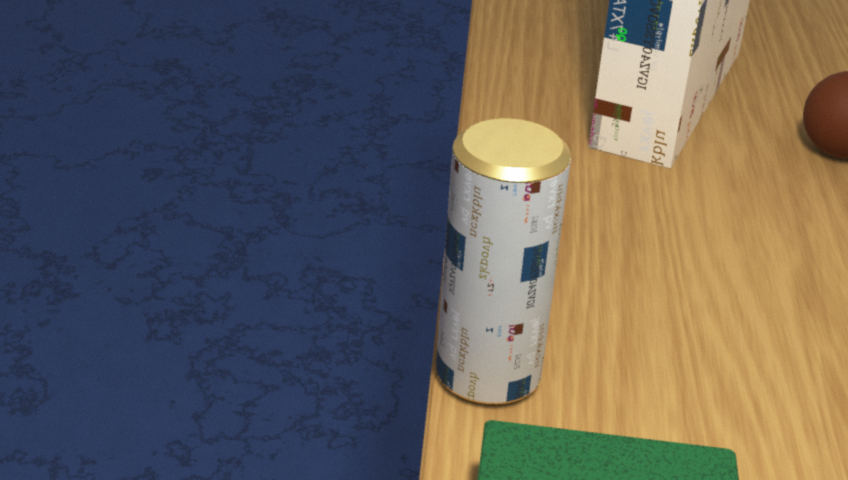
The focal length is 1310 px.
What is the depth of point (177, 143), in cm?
213.2
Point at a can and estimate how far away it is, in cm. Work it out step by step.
Location: (500, 258)
Opposite edges: (492, 404), (514, 119)
Apparent size = sqrt((514 - 492)^2 + (404 - 119)^2) = 286 px
Actual size: about 13.8 cm
Depth = focal length * actual size / apparent size = 1310 * 13.8 / 286 = 63.2 cm
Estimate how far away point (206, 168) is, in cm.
207.2
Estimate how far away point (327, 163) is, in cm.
210.6
